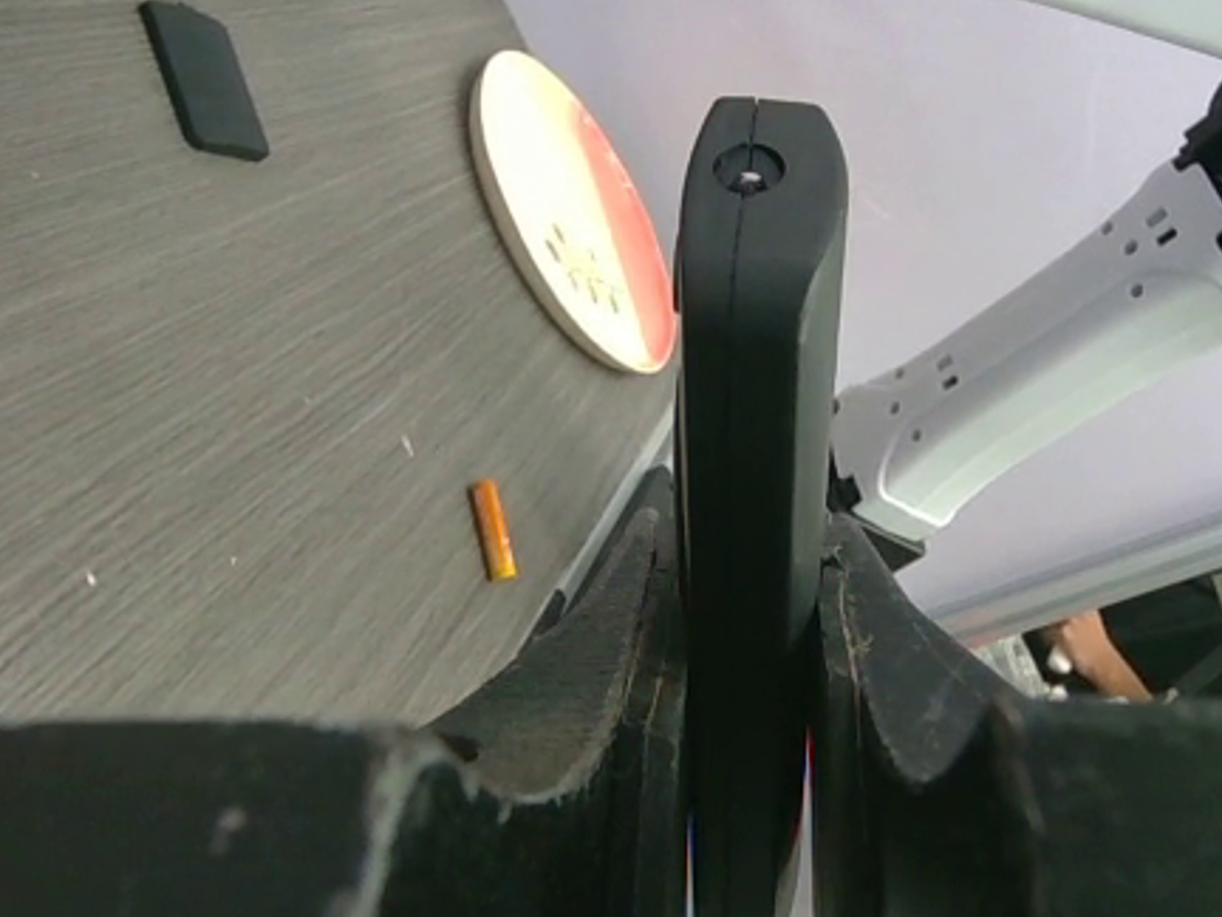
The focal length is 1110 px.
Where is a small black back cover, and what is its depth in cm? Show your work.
Position in the image: (193, 49)
Edge pixels: (177, 3), (232, 157)
Size in pixels = √((232 − 177)² + (157 − 3)²) = 164 px
True size ≈ 6.1 cm
Depth = focal length × true size ÷ size in pixels = 1110 × 6.1 ÷ 164 = 41.3 cm
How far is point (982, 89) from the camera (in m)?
0.753
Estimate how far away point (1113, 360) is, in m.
0.428
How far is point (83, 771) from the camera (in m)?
0.033
